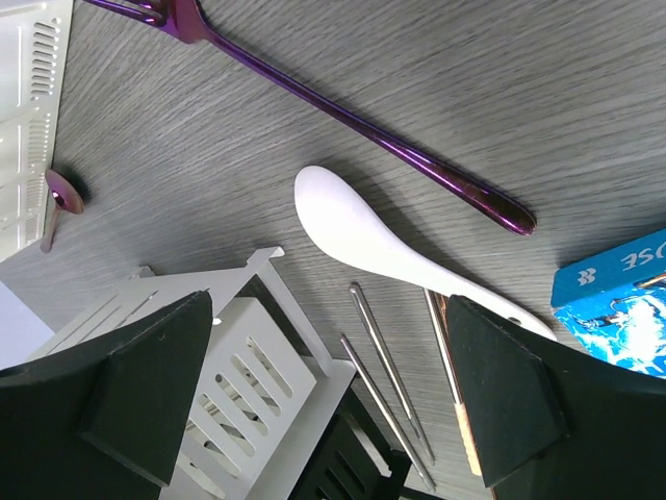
the surface at 620,373 camera range	7.7 cm
sensor-to-surface at 365,349 distance	26.2 cm
which nearer the surface at 39,81 vs the surface at 103,343	The surface at 103,343
the surface at 183,208 depth value	26.4 cm
est. distance the surface at 141,308 to the surface at 365,349	14.5 cm
